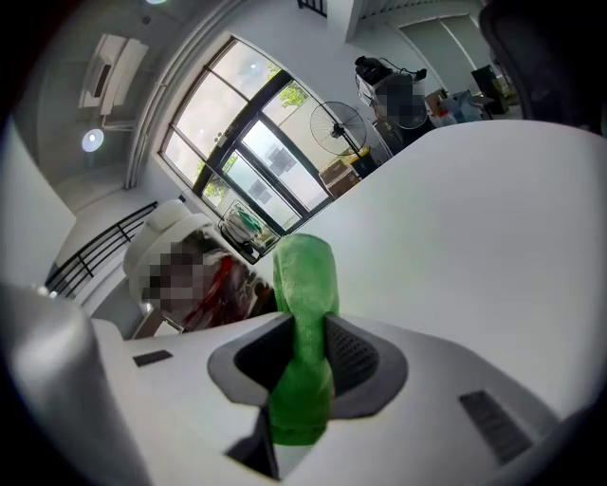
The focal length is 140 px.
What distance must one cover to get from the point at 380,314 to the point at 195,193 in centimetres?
446.7

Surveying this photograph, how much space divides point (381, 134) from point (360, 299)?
2.473m

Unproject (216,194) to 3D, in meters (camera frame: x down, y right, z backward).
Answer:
(-1.188, -2.335, -3.156)

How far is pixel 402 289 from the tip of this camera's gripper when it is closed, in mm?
113

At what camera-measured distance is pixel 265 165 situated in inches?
109.22

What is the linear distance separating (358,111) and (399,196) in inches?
106.41

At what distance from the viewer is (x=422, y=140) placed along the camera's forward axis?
0.327m

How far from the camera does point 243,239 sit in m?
3.070

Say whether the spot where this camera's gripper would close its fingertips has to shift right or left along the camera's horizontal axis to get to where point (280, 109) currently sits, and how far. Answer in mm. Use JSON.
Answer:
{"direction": "left", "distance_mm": 562}

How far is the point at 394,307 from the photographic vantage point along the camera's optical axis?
13.0cm

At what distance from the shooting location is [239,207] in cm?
301.5

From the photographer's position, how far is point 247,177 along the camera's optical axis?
292.5 centimetres

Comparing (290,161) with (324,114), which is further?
(290,161)

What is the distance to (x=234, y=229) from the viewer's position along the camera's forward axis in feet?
9.779

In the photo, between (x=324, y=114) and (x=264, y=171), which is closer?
(x=324, y=114)

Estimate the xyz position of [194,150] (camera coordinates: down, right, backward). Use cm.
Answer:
(-218.9, -275.6, -256.0)

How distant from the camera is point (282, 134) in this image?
2435mm

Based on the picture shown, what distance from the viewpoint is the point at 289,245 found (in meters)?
0.120

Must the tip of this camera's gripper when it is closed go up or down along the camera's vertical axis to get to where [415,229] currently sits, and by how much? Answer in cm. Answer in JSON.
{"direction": "up", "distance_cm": 7.0}

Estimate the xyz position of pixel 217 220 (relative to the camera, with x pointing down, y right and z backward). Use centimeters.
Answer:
(-52.8, -236.8, -332.0)

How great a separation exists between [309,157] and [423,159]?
9.375 feet

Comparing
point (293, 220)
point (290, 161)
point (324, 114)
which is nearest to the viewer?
point (324, 114)

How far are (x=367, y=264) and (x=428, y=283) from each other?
9.1 cm

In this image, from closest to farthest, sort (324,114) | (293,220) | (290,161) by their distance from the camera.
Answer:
(324,114)
(290,161)
(293,220)

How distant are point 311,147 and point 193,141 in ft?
9.561

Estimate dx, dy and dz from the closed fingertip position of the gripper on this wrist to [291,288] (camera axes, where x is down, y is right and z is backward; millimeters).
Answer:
(-16, -7, -1)
